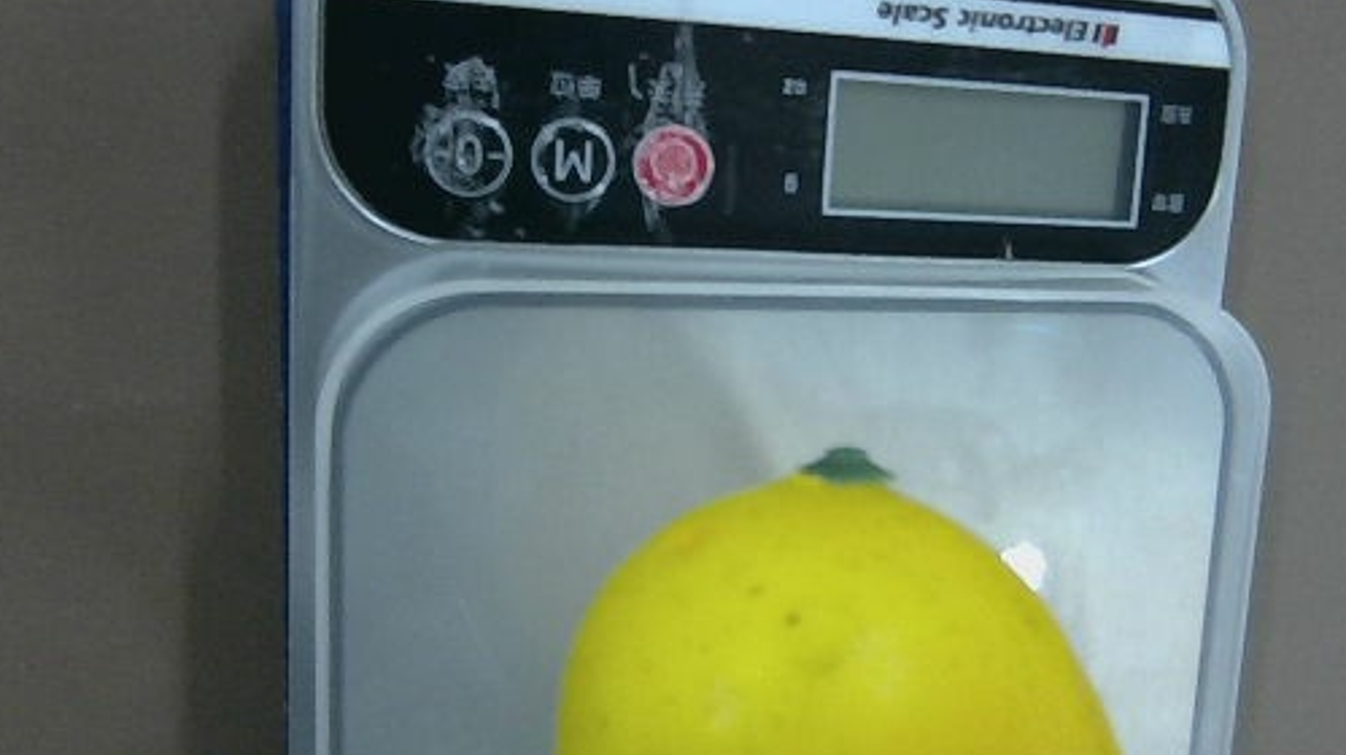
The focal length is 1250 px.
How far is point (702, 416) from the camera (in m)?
0.179
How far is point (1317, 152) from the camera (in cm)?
23.5
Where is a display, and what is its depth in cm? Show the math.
Location: (923, 149)
Endpoints: (982, 217), (989, 85)
Apparent size = √((989 − 982)² + (217 − 85)²) = 132 px
True size ≈ 2.1 cm
Distance = focal length × true size / apparent size = 1250 × 2.1 / 132 = 19.9 cm
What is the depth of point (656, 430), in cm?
17.8
